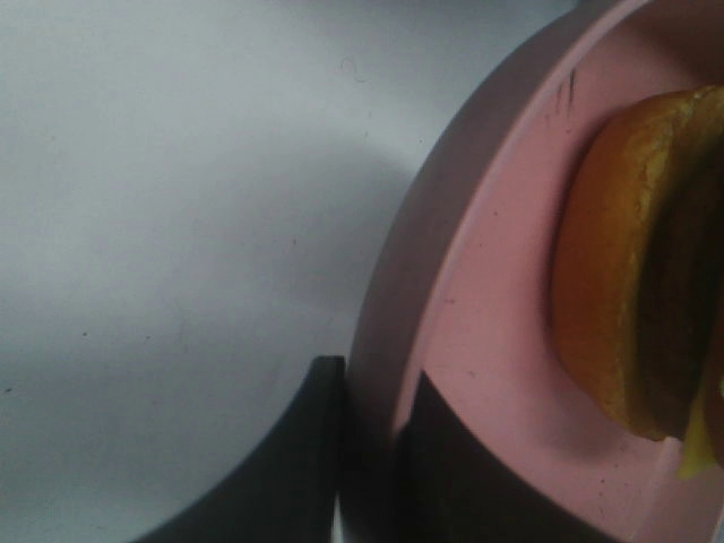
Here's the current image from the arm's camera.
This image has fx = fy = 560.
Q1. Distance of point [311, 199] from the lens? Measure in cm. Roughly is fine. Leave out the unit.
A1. 29

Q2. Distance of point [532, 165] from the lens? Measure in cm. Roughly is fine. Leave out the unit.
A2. 13

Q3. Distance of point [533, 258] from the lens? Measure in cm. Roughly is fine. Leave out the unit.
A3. 14

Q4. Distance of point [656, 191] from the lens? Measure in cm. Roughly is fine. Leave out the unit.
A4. 12

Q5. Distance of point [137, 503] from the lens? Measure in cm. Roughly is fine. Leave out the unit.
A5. 27

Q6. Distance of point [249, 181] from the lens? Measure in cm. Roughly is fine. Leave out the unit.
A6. 27

